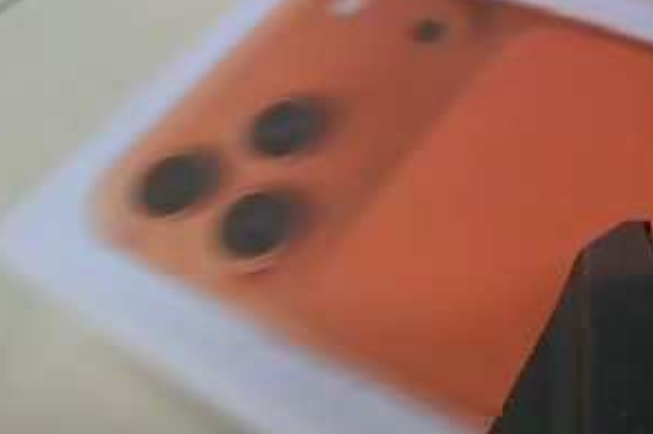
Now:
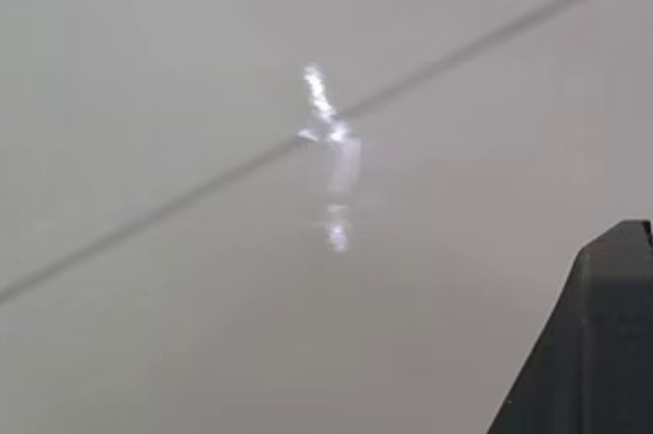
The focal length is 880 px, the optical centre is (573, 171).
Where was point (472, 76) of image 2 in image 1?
out of view
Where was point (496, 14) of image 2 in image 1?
out of view
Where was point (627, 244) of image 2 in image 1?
on the gripper
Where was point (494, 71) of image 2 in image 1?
out of view
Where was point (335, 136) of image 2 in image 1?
out of view
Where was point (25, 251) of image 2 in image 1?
out of view
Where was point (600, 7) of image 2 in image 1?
out of view
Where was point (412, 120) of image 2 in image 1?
out of view
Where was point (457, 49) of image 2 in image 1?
out of view
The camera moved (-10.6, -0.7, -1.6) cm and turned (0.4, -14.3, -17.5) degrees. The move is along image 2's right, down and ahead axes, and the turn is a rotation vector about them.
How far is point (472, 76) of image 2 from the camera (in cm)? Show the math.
Same point in image 1: out of view, so can't triangulate
Depth ≈ 22.2 cm
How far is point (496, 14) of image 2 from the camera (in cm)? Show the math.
Same point in image 1: out of view, so can't triangulate
Depth ≈ 24.2 cm
